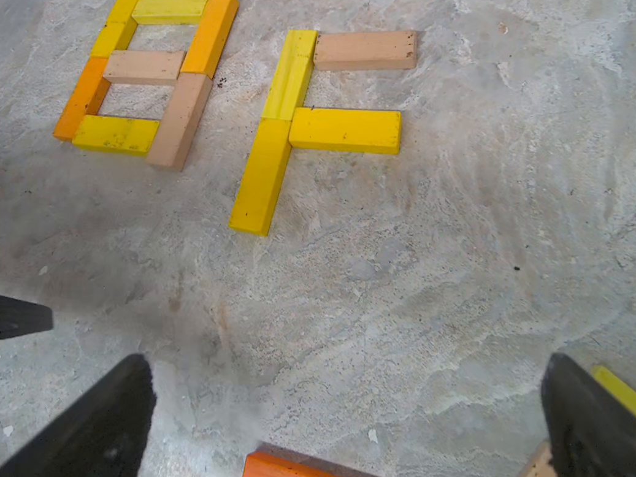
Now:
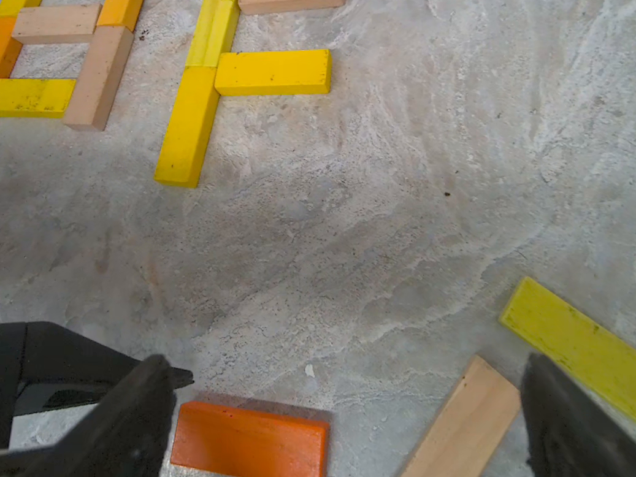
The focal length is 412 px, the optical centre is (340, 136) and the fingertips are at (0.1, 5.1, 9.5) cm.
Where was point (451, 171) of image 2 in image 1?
[521, 245]
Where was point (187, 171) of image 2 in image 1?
[261, 221]
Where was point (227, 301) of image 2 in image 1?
[292, 353]
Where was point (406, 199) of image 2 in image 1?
[475, 269]
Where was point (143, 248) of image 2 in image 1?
[214, 290]
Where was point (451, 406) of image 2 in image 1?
out of view
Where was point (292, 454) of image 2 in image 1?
out of view
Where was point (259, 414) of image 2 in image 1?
[322, 474]
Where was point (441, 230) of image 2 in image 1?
[510, 305]
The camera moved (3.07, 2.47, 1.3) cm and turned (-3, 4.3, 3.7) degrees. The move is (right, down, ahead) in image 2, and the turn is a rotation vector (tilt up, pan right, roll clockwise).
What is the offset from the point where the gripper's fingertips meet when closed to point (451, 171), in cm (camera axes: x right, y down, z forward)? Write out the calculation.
Same point in image 1: (521, 245)
Lens distortion: small, but non-square pixels can throw off triangulation
Estimated depth ≈ 27.9 cm
Right of the camera ≈ 7.5 cm
Down from the camera ≈ 2.2 cm
From the fingertips = (right, down, depth) - fingertips = (7.5, 2.2, 27.9) - (0.1, 5.1, 9.5) = (7.4, -2.9, 18.4) cm
Between the fingers? no
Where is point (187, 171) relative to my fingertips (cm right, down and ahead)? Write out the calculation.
Same point in image 1: (261, 221)
Lens distortion: small
With the camera's turn undone = (261, 221) rotated by (3, -4.3, -3.7) degrees = (234, 206)
Parallax in x = 234 - 187 = 47 px
Pixels from centre = 234 - 340 = -106 px
Depth = (focal length · move right - pixels from centre · move ahead) / parallax = (412 · 3.07 - (-106) · 1.3) / 47 = (1264.84 - (-137.8)) / 47 = 1402.64 / 47 = 29.8 cm
Right of the camera ≈ -11.0 cm
Down from the camera ≈ 2.3 cm
From the fingertips = (right, down, depth) - fingertips = (-11.0, 2.3, 29.8) - (0.1, 5.1, 9.5) = (-11.1, -2.8, 20.3) cm
Between the fingers? no
